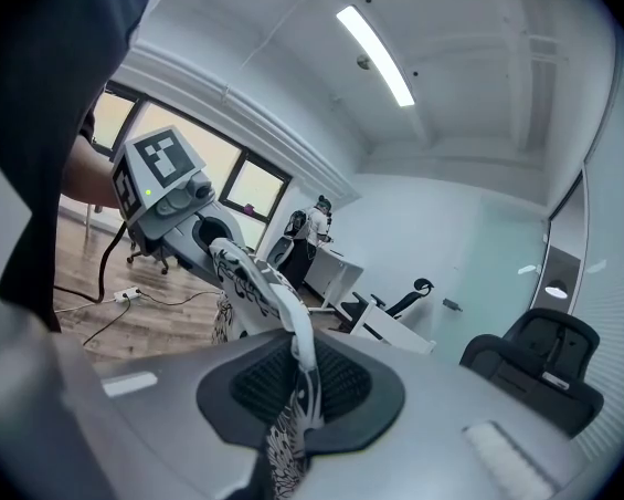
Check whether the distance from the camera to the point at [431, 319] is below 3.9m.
Yes.
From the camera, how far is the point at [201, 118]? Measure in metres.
The point at [201, 118] sits about 1.63m away.
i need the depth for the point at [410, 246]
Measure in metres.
Close to 2.06m.
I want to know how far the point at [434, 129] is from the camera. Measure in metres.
It's about 1.97m away.
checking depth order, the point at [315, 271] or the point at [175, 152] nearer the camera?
The point at [175, 152] is nearer.
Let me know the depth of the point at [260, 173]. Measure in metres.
Close to 2.52m.
